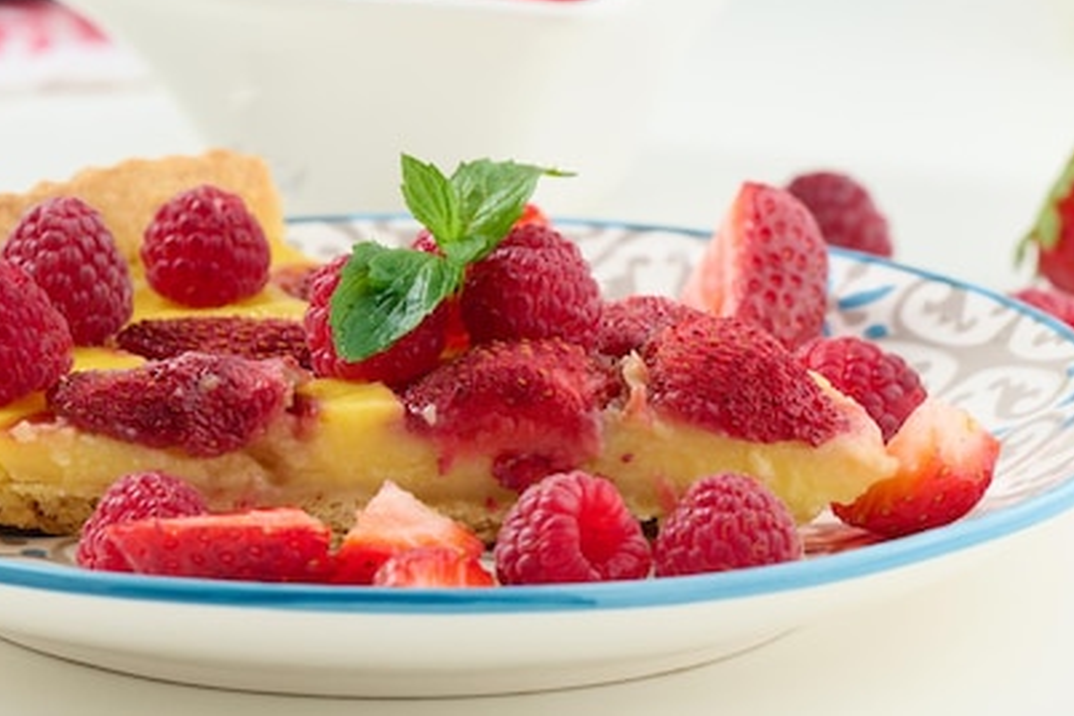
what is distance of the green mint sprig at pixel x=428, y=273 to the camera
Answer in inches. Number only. 27.4
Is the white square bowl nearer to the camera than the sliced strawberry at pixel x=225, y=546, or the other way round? sliced strawberry
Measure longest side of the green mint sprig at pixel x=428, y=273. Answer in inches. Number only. 1.4
